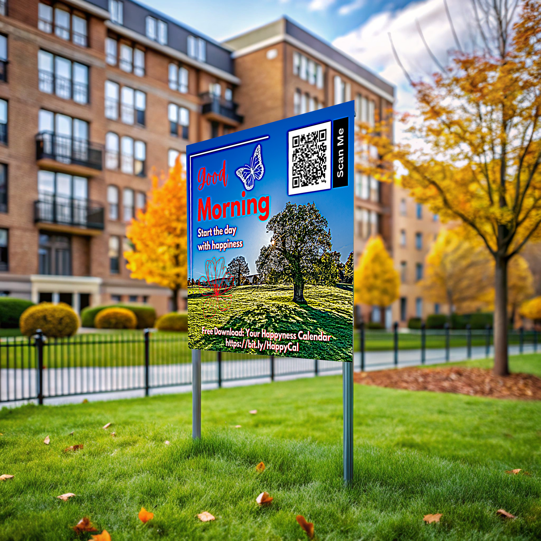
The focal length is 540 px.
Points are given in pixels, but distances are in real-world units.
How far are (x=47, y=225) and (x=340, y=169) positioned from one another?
2867 centimetres

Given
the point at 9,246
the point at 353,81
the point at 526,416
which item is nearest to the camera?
the point at 526,416

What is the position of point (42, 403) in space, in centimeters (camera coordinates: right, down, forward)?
(-398, 231, 941)

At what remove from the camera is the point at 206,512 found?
373 cm

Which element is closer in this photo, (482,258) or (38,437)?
(38,437)

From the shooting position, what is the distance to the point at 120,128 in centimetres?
3469

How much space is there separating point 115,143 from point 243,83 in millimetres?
13117

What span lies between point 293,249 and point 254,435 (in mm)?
2595

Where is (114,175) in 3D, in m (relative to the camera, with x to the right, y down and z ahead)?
(-9.94, -6.06, 34.34)

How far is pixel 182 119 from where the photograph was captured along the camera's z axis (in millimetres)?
39000

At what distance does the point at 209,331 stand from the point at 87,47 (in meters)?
31.8

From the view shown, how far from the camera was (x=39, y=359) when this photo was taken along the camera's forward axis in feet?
31.2

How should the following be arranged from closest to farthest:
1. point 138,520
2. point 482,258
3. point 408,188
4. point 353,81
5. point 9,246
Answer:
point 138,520
point 408,188
point 9,246
point 482,258
point 353,81

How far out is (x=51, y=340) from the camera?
1939cm

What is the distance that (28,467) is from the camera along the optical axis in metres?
4.73

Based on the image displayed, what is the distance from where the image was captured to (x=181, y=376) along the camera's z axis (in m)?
14.3

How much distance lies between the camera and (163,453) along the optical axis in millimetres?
5098

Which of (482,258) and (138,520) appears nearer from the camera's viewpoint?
(138,520)

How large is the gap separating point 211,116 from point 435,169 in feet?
96.0

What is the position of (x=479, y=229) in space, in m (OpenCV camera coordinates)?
(5.35, -1.05, 13.80)

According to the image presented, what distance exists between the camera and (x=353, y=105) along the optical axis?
13.9 feet

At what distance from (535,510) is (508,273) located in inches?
1450
